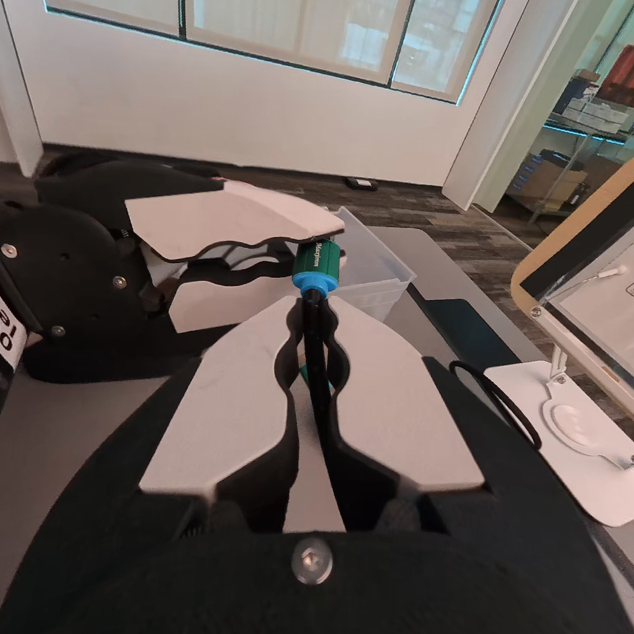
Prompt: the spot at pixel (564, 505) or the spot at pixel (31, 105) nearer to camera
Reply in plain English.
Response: The spot at pixel (564, 505), it seems.

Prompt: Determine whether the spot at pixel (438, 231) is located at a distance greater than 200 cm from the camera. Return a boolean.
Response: true

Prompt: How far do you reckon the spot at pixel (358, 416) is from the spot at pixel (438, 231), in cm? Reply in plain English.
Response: Close to 297 cm.

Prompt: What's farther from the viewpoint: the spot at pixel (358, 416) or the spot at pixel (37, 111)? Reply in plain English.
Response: It would be the spot at pixel (37, 111).

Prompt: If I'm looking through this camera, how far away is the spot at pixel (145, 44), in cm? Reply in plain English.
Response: Approximately 213 cm.

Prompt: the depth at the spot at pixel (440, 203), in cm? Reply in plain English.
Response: The camera is 332 cm from the spot at pixel (440, 203).

